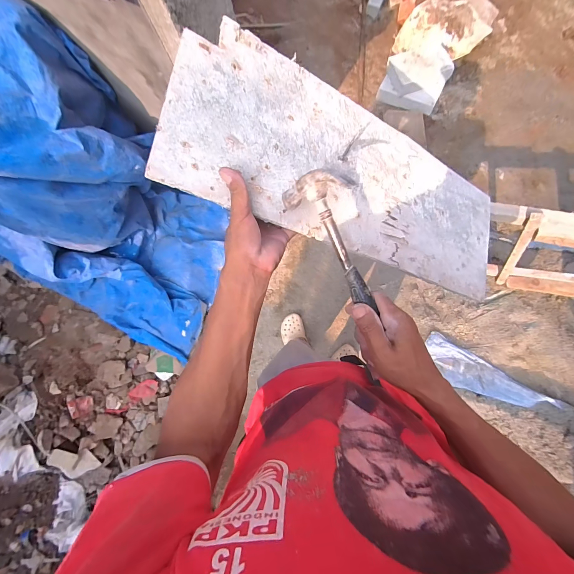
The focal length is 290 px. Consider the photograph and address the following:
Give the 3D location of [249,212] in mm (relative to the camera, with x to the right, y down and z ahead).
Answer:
(-47, -94, 363)

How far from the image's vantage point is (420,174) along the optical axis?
1.710 ft

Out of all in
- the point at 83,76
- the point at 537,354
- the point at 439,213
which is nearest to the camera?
the point at 439,213

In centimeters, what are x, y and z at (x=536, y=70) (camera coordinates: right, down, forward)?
(145.0, -125.8, 168.0)

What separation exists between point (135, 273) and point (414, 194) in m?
1.127

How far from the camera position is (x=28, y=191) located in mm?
741

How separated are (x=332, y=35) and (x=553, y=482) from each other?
211.5 cm

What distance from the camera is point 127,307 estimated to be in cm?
126.3

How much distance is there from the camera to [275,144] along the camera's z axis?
1.301 ft

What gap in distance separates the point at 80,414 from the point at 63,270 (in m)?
0.628

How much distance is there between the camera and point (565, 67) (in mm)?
1576

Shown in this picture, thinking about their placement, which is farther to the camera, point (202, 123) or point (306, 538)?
point (202, 123)

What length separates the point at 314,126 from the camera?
0.428 meters

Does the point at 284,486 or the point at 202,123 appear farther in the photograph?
the point at 202,123

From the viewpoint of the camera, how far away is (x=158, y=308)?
121.5 centimetres

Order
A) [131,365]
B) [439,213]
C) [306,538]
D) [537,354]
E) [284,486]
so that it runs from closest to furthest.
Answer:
[306,538], [284,486], [439,213], [537,354], [131,365]

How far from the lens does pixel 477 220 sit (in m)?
0.605

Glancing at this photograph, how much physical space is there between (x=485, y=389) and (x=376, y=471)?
106.9 centimetres

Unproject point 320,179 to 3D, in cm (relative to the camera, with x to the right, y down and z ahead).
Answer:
(3.7, -11.7, 31.6)

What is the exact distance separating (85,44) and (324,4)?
4.841 ft

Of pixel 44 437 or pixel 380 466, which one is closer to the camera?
pixel 380 466

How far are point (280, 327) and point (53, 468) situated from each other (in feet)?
3.442

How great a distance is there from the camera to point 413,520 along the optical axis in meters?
0.191
